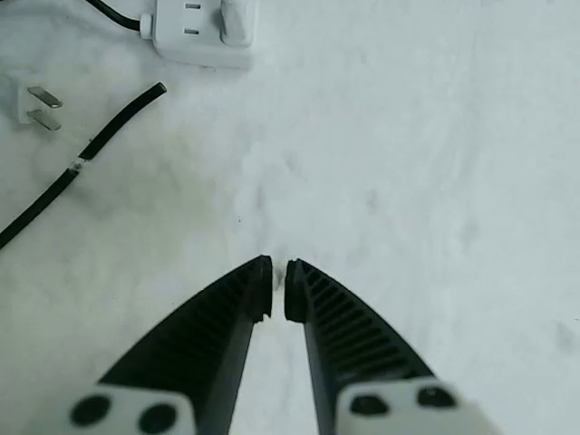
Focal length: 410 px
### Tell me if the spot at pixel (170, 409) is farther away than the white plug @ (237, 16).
No.

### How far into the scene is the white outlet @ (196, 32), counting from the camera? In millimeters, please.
Roughly 189 mm from the viewpoint.

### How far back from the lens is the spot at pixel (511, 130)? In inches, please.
Estimated at 8.3 in.

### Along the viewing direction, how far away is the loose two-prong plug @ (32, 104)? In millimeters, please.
Depth: 199 mm.

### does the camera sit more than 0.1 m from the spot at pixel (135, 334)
Yes.

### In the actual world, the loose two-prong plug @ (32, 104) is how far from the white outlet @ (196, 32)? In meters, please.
Roughly 0.087 m.

